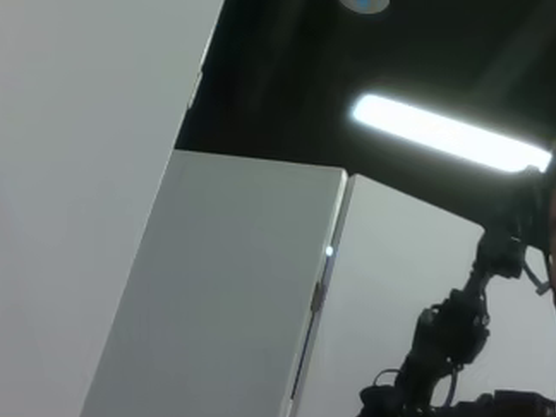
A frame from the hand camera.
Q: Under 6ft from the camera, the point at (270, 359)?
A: Yes
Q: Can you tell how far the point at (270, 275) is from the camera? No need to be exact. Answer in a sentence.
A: Looking through the camera, the point at (270, 275) is about 5ft away.
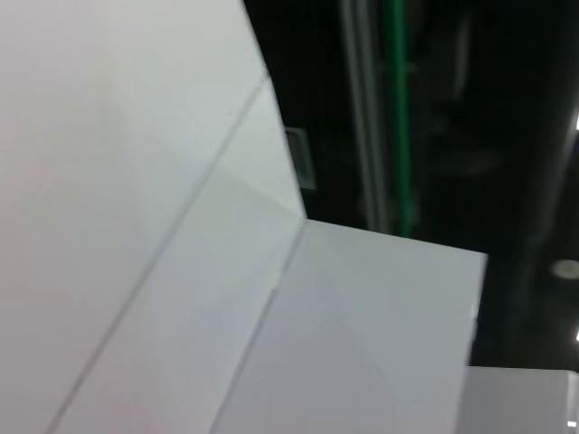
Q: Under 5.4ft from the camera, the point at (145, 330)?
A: Yes
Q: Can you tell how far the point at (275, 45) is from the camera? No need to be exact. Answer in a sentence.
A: Looking through the camera, the point at (275, 45) is about 8ft away.
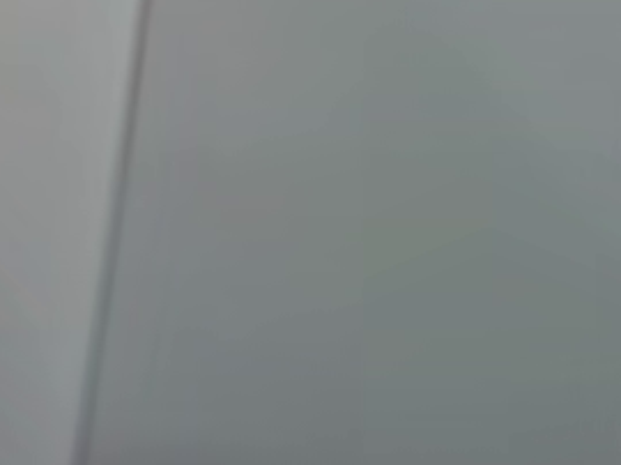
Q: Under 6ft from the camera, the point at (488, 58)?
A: Yes
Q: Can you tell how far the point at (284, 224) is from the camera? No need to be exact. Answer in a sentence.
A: Looking through the camera, the point at (284, 224) is about 3ft away.
